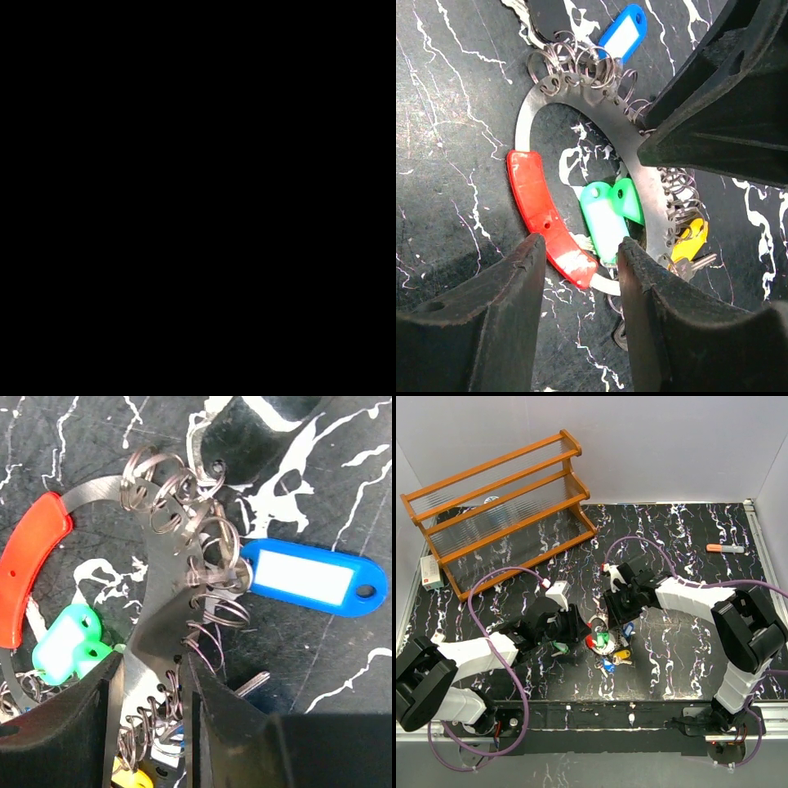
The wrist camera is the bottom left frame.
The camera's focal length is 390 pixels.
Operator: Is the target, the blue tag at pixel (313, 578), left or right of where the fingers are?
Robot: Going by the photo, right.
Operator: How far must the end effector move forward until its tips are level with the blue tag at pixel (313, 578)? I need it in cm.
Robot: 0.8 cm more.
